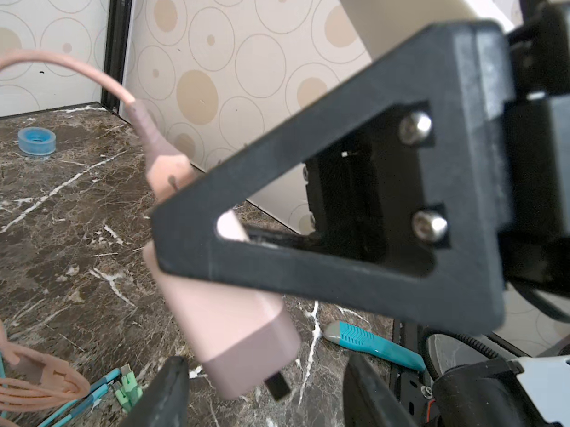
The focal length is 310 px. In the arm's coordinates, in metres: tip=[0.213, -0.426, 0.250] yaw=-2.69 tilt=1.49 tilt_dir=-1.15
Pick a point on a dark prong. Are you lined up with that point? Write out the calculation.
Dark prong: pixel (278, 387)
Where the gripper would land if lowered straight down: (261, 376)
Gap right in the picture ≈ 0.005 m
Gap up in the picture ≈ -0.004 m
Picture right, in the arm's axes = (cos(yaw), sin(yaw)) = (cos(-2.69), sin(-2.69)) = (-0.900, -0.436)
Picture up, in the arm's axes = (-sin(yaw), cos(yaw)) = (0.436, -0.900)
Move = gap right * picture right + gap up * picture up = 0.005 * (-0.900, -0.436) + (-0.004) * (0.436, -0.900) = (-0.006, 0.001) m
Goal = tip + move = (0.213, -0.426) + (-0.006, 0.001) = (0.207, -0.425) m
Length of the move = sqrt((-0.006)^2 + 0.001^2) = 0.006 m
Lined up (within 0.02 m)? 0.006 < 0.02, so yes
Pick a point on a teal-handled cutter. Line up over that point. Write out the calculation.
Teal-handled cutter: pixel (371, 340)
Where the gripper would land if lowered straight down: (261, 376)
Gap right in the picture ≈ 0.247 m
Gap up in the picture ≈ 0.210 m
Picture right, in the arm's axes = (cos(yaw), sin(yaw)) = (cos(-2.69), sin(-2.69)) = (-0.900, -0.436)
Picture up, in the arm's axes = (-sin(yaw), cos(yaw)) = (0.436, -0.900)
Move = gap right * picture right + gap up * picture up = 0.247 * (-0.900, -0.436) + 0.210 * (0.436, -0.900) = (-0.131, -0.297) m
Goal = tip + move = (0.213, -0.426) + (-0.131, -0.297) = (0.082, -0.723) m
Length of the move = sqrt((-0.131)^2 + (-0.297)^2) = 0.325 m
Lined up before moving (within 0.02 m)? 0.325 >= 0.02, so no
